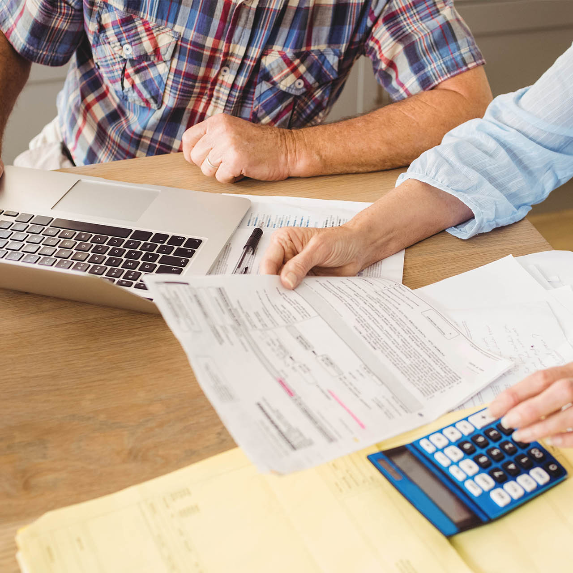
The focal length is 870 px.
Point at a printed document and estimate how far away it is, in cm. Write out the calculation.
Position in the image: (319, 360)
Edges: (180, 342), (502, 373)
Apparent span = √((502 − 180)² + (373 − 342)²) = 323 px
Actual span ≈ 26.4 cm
Depth = focal length × actual span ÷ apparent span = 870 × 26.4 ÷ 323 = 71.1 cm
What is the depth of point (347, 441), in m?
0.634
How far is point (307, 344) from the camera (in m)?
0.721
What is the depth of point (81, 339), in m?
0.767
